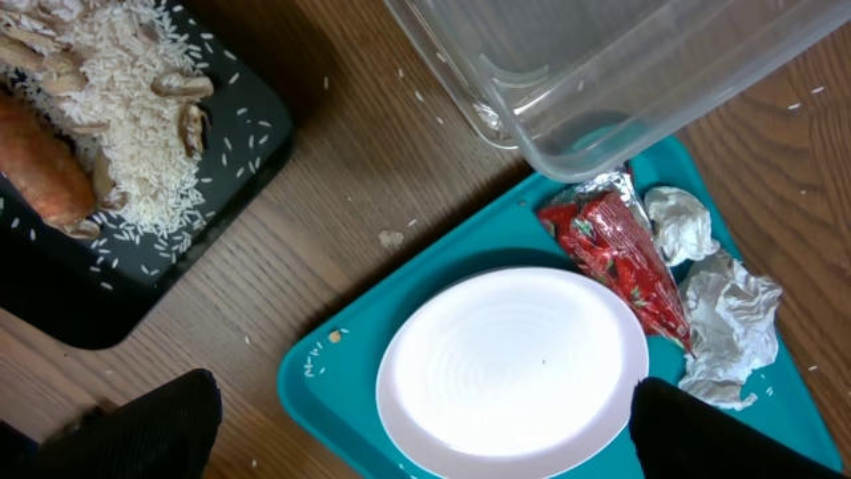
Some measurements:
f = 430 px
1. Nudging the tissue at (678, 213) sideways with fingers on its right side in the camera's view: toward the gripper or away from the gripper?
toward the gripper
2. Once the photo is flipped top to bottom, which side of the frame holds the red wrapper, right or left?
right
